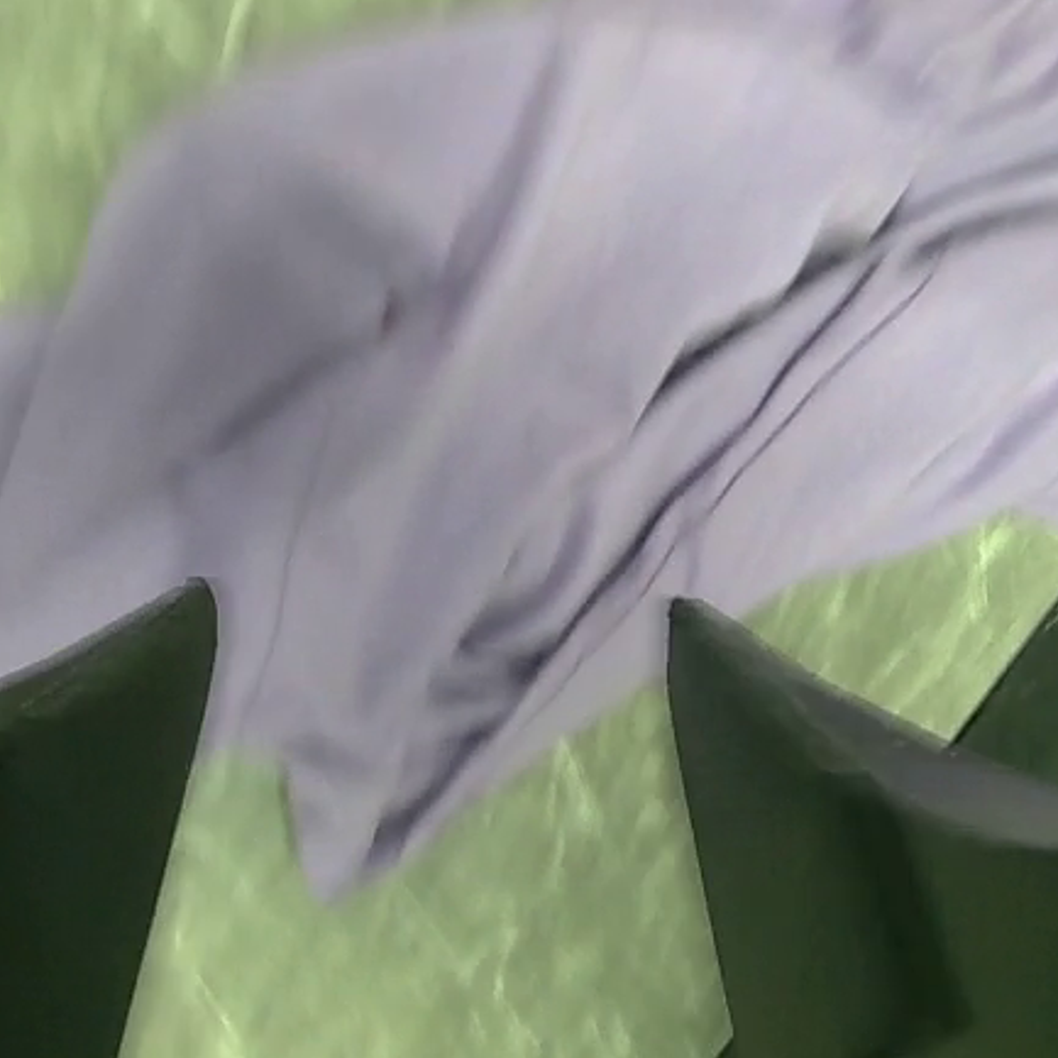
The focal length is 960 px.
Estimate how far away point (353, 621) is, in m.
0.274
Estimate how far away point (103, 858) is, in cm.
10.7
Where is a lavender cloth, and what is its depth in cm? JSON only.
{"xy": [753, 262], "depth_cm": 28.8}
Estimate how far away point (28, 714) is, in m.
0.093
